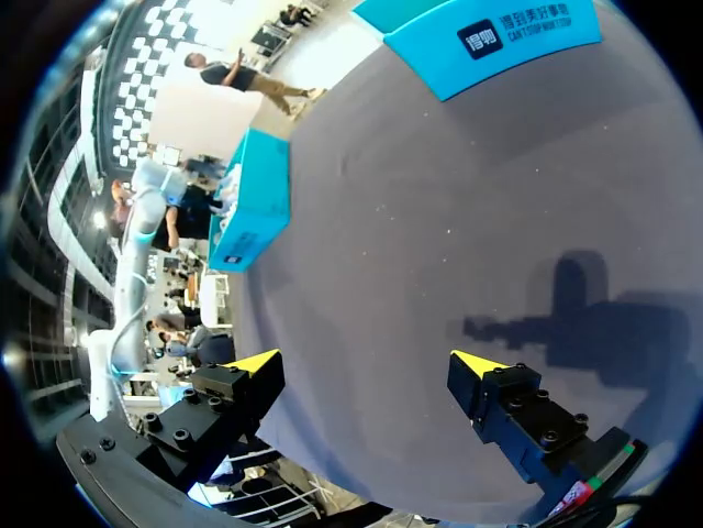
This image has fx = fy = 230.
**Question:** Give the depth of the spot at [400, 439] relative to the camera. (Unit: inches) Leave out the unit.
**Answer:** 10.8

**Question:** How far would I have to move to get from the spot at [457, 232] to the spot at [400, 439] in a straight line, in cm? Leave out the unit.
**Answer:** 30.1

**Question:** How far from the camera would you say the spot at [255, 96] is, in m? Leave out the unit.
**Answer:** 3.917

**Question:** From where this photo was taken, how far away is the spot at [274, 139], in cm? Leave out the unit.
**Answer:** 56.7

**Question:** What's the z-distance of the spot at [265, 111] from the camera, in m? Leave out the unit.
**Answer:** 3.744

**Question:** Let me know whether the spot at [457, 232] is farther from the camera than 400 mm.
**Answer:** no

